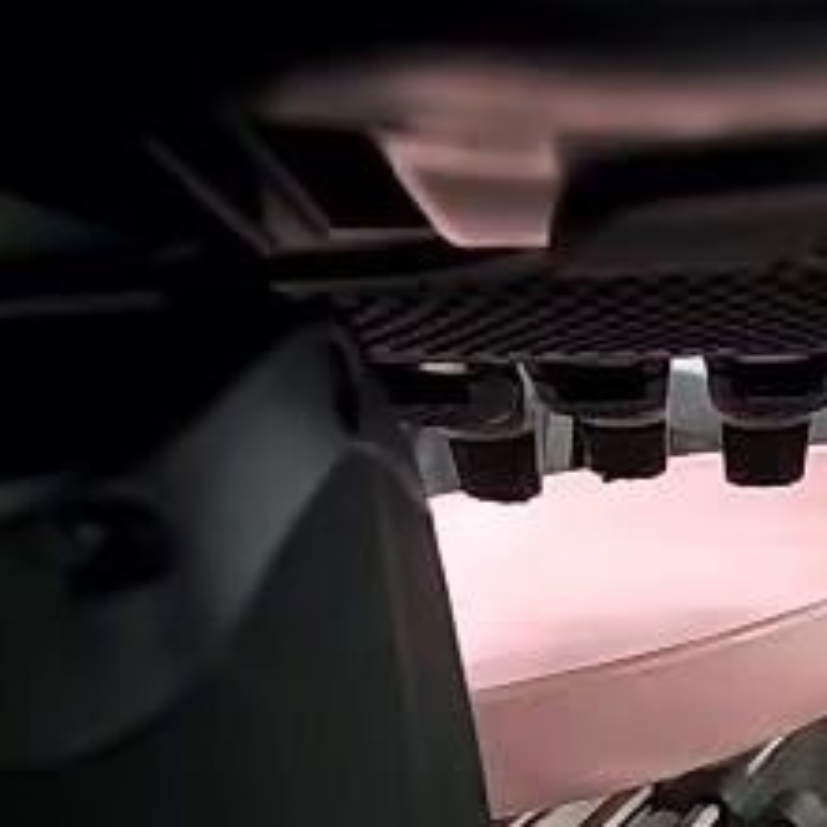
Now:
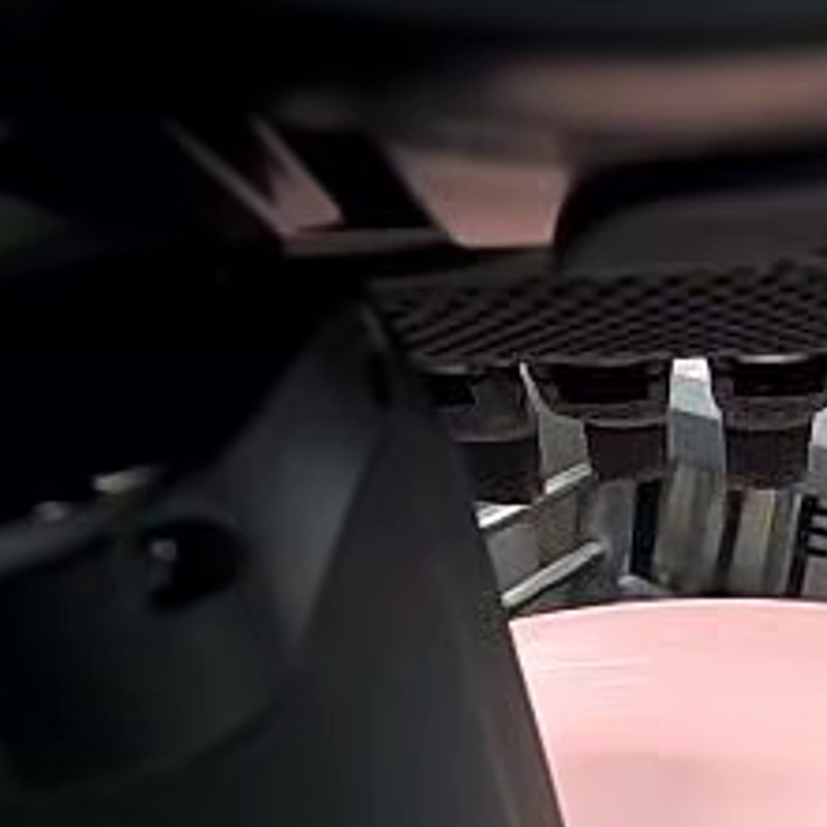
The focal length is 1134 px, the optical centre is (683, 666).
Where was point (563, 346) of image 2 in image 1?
on the gripper
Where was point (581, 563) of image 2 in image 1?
hidden
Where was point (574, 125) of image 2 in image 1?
on the gripper
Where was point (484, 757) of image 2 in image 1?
on the gripper
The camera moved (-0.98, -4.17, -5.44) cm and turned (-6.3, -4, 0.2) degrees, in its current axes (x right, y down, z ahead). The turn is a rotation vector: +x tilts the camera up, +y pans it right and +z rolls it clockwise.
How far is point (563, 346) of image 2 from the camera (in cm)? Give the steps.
Same point in image 1: it moves with the camera, so can't triangulate
Depth ≈ 7.3 cm
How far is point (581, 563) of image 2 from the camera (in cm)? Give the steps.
Same point in image 1: hidden, so can't triangulate
Depth ≈ 40.4 cm
